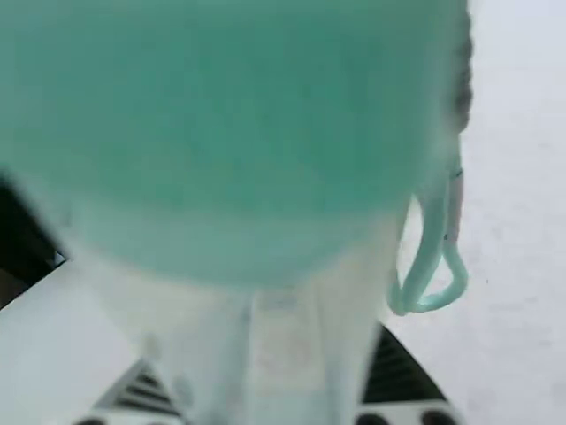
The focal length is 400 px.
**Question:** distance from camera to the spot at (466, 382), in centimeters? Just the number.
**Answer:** 19.0

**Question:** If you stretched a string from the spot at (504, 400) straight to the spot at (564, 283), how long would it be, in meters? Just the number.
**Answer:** 0.067

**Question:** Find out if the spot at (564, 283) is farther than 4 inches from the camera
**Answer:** Yes.

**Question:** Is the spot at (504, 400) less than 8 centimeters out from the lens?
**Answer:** No.

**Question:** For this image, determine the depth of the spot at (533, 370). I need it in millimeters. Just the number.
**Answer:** 180

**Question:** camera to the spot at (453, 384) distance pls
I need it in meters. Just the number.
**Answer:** 0.192

